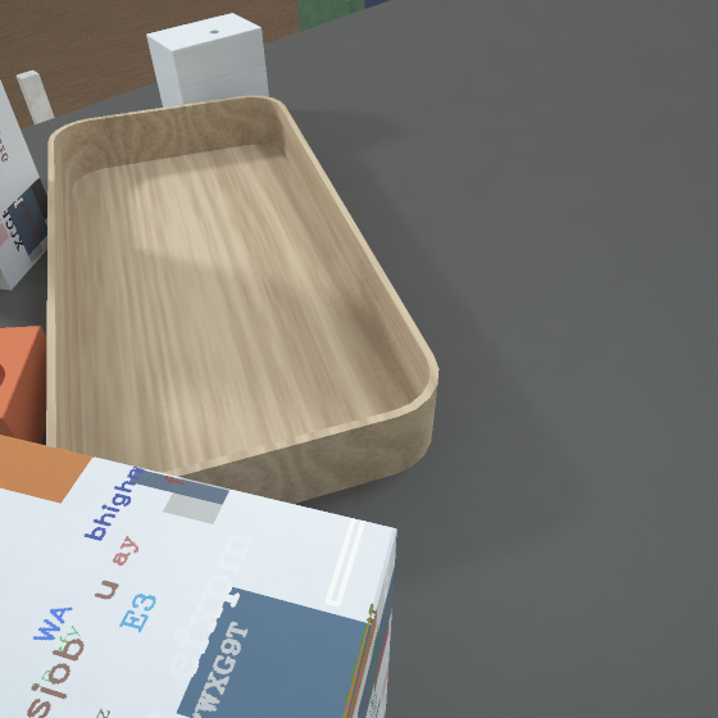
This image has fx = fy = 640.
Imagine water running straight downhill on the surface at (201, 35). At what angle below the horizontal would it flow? about 1°
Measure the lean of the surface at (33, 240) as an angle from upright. about 0°
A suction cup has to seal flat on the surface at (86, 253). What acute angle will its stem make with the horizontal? about 90°
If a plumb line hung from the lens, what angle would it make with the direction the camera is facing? about 45°
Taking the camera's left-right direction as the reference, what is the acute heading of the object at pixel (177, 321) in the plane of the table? about 71°
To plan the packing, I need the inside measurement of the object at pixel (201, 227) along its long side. about 328 mm
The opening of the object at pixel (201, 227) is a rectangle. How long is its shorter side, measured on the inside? about 160 mm
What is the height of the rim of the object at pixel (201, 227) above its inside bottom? about 38 mm
